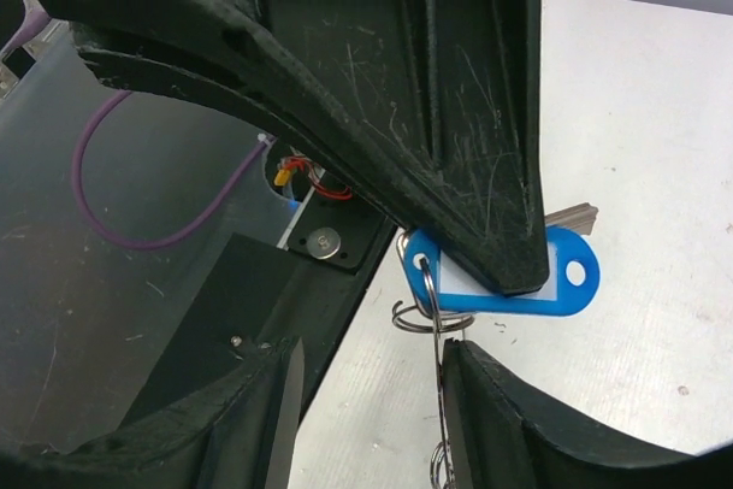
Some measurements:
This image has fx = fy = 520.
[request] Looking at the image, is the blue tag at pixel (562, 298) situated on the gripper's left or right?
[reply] To grasp the blue tag at pixel (562, 298), the jaws have to slide right.
